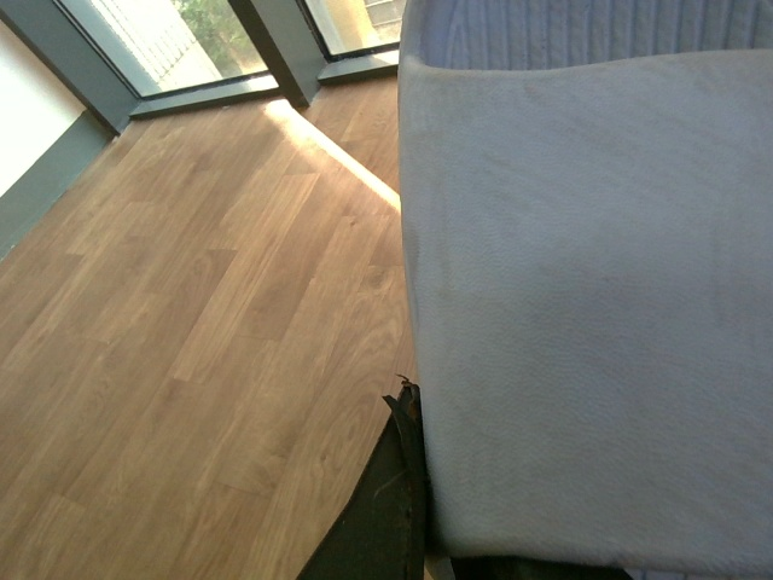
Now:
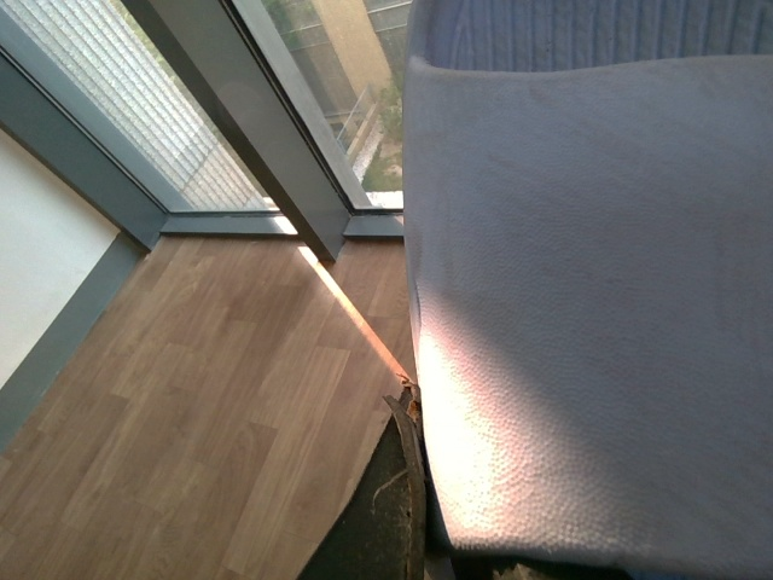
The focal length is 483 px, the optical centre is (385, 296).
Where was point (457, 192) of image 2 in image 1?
moved
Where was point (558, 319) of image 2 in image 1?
moved
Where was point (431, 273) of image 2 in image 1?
moved
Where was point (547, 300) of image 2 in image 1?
moved
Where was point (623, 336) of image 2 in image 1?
moved
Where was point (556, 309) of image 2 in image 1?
moved
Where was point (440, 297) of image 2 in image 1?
moved
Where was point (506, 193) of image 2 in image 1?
moved
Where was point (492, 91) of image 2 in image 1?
moved
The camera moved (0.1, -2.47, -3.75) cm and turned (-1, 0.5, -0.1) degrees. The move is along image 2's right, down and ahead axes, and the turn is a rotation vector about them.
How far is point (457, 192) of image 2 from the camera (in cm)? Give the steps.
Match in image 1: it moved, so can't triangulate
Depth by eye ≈ 7.5 cm
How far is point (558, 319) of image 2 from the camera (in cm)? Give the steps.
Match in image 1: it moved, so can't triangulate
Depth by eye ≈ 6.6 cm
